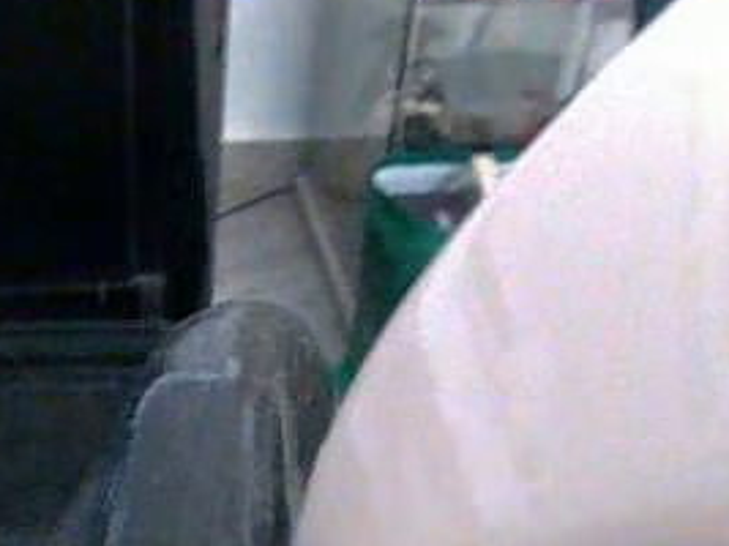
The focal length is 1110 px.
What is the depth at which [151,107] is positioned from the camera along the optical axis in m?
0.967

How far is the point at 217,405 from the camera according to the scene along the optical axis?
2.77 inches

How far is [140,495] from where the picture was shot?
0.209 ft

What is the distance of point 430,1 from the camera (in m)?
1.116

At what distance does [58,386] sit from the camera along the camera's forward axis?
0.859 m

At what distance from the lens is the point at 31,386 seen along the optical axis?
2.812ft

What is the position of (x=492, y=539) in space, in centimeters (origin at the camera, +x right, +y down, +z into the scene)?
(0.7, 1.5, 6.1)

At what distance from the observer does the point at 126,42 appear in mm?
960

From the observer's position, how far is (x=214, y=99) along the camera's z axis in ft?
2.858

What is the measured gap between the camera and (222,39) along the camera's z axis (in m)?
0.837
